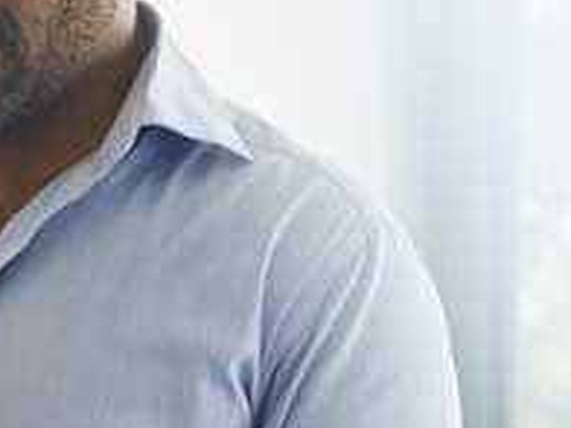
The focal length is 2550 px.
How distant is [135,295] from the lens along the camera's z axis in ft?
4.83

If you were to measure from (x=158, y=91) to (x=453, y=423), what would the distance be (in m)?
0.26

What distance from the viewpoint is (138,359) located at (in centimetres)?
145

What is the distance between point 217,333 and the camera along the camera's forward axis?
1.44 m

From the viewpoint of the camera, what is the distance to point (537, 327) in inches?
190

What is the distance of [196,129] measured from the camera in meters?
1.50

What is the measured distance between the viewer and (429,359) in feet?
4.86

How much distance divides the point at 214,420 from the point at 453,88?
3.51 metres

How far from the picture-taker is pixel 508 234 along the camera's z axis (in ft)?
15.9

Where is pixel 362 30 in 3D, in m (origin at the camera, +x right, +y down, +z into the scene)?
(0.14, -0.34, 4.70)

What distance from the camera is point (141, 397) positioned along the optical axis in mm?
1438

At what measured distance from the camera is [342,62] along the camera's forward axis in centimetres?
459

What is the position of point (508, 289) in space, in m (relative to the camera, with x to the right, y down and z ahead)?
(0.42, 0.14, 4.85)

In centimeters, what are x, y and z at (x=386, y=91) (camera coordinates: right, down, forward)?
(19, -23, 478)
